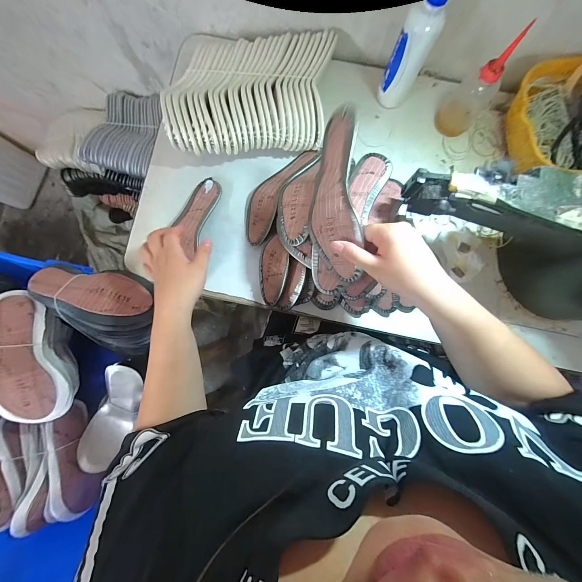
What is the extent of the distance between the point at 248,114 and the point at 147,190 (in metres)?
0.240

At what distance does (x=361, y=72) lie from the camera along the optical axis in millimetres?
503

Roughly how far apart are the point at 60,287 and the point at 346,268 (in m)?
0.505

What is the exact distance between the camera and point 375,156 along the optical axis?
380 millimetres

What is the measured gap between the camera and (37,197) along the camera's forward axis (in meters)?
1.257

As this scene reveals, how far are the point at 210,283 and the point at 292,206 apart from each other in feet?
0.688

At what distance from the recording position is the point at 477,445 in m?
0.195

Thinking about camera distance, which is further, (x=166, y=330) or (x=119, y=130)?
(x=119, y=130)

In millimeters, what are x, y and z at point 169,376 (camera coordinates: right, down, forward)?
(-168, 120, 351)

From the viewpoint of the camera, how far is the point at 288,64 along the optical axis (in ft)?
1.480

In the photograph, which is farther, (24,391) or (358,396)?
(24,391)

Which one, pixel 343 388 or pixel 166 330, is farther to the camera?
pixel 166 330

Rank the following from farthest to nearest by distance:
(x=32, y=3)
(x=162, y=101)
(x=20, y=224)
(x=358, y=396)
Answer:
(x=20, y=224)
(x=32, y=3)
(x=162, y=101)
(x=358, y=396)

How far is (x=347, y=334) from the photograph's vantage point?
42.1 cm

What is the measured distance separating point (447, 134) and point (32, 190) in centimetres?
175.1

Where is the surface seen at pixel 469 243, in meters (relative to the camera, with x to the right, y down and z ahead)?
(0.330, -0.087, 0.466)

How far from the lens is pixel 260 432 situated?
223 mm

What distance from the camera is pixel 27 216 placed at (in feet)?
4.133

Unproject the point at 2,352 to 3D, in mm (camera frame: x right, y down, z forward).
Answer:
(-506, 108, 442)

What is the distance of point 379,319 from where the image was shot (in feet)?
2.027

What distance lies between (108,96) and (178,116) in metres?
0.473

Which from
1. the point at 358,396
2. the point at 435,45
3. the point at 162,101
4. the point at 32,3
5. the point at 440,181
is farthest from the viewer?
the point at 32,3

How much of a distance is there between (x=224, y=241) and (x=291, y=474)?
39.2 centimetres
